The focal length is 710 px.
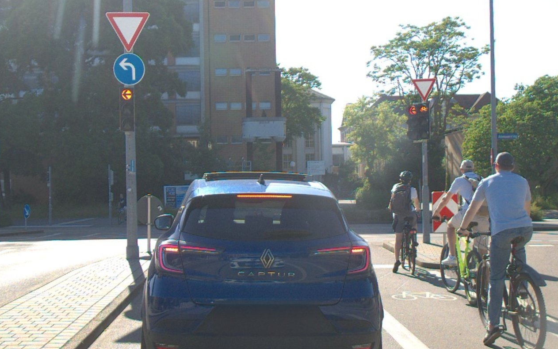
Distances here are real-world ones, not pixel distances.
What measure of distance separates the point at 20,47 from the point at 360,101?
4128cm

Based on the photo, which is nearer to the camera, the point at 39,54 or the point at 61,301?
the point at 61,301

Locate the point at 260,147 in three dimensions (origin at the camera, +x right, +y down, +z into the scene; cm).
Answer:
(-178, -250, 6833)

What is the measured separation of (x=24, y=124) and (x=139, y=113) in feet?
28.0

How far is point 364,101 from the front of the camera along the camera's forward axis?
263 feet

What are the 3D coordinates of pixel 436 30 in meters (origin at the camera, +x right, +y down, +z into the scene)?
(14.42, -12.60, 66.24)

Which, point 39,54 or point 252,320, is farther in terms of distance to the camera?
point 39,54

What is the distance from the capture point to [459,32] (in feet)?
226

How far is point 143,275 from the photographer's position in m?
11.1

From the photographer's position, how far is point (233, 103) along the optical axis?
3135 inches

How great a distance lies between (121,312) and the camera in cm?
832

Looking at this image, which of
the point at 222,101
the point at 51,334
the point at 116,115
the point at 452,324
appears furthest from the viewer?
the point at 222,101

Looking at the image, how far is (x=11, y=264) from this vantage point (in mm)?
14816

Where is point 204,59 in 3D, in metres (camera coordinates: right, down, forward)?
(-8.25, -12.15, 79.41)

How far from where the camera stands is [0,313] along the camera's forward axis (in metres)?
7.77

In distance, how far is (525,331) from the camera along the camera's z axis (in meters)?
7.16

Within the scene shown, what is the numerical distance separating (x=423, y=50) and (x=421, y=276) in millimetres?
57573

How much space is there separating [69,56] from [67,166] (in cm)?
750

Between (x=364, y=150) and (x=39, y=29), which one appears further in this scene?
(x=364, y=150)

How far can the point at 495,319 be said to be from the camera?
22.7 ft

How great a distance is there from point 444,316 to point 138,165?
4610 cm

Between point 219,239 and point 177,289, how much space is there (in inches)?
17.2

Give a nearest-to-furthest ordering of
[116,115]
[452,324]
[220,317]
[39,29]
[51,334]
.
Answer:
[220,317], [51,334], [452,324], [39,29], [116,115]
